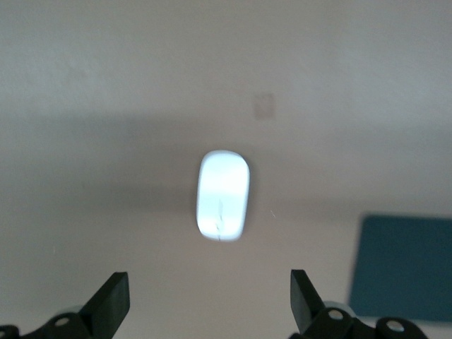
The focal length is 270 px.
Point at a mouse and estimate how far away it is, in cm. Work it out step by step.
Position in the image: (222, 195)
Edges: (217, 239), (227, 150)
Size in pixels = sqrt((227 - 217)**2 + (239 - 150)**2) = 90 px
True size ~ 11.8 cm
Depth = focal length * true size / size in pixels = 270 * 11.8 / 90 = 35.4 cm
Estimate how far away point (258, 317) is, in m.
0.40
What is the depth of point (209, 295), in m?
0.39
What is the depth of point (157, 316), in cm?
40.5
